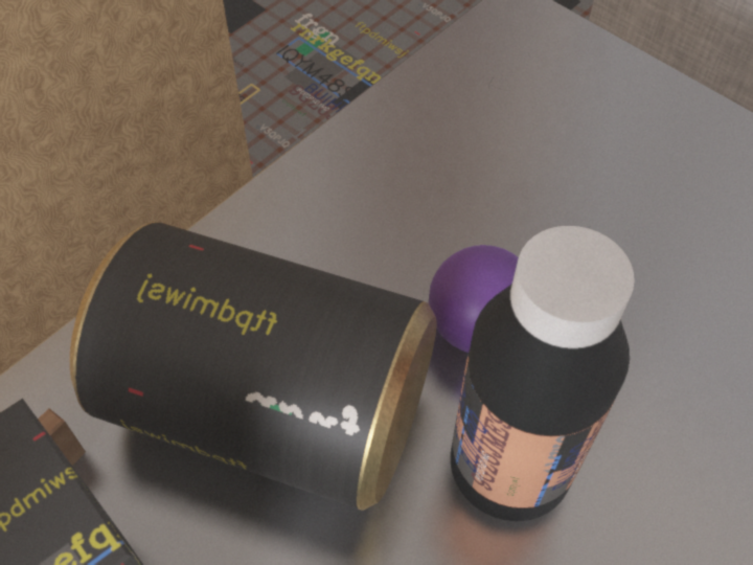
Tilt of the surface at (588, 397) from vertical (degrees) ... 22
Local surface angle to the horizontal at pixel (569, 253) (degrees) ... 0
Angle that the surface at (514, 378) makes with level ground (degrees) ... 68
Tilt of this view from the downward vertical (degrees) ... 33
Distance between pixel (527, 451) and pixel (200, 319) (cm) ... 11.0
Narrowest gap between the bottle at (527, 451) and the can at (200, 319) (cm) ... 1.6
